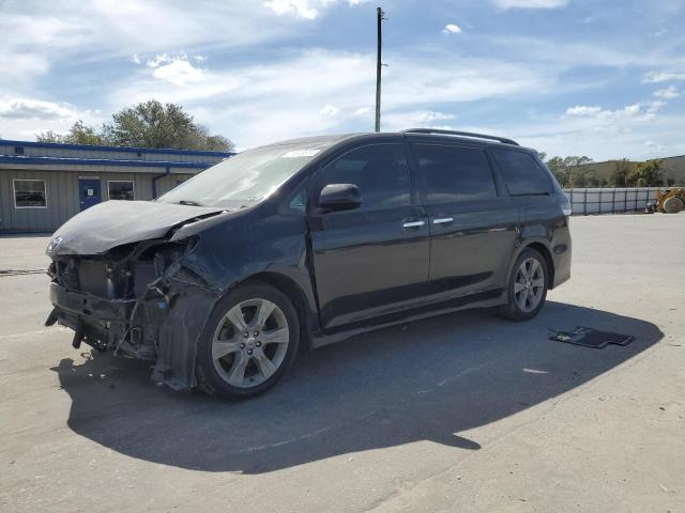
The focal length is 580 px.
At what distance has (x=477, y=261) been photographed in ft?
18.3

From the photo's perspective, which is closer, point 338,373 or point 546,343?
point 338,373

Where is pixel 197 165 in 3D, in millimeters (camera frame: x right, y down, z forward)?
(-6747, -4258, 27141)

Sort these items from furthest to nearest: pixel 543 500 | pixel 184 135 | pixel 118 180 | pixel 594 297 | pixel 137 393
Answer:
1. pixel 184 135
2. pixel 118 180
3. pixel 594 297
4. pixel 137 393
5. pixel 543 500

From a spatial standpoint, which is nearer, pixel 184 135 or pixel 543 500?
pixel 543 500

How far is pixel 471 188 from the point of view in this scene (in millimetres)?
5590

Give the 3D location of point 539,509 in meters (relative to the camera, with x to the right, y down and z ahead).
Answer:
(0.92, 1.17, 2.70)

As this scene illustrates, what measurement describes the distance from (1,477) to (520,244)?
488cm

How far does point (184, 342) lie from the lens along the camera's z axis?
145 inches

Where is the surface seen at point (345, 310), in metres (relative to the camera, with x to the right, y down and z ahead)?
(0.02, 0.42, 4.49)

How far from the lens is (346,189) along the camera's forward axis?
13.8 ft

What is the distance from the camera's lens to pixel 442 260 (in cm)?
519

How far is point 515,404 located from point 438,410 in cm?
56

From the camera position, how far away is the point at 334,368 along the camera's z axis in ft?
15.6

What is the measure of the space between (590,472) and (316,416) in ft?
5.35

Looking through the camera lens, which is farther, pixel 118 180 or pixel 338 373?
pixel 118 180

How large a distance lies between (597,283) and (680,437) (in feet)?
18.9

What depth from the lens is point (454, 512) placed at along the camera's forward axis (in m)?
2.68

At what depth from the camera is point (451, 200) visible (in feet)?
17.5

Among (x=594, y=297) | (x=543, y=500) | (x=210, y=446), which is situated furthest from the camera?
(x=594, y=297)

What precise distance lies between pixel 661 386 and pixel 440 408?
1792 millimetres

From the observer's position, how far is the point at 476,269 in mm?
5594

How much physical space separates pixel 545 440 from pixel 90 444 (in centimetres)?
264
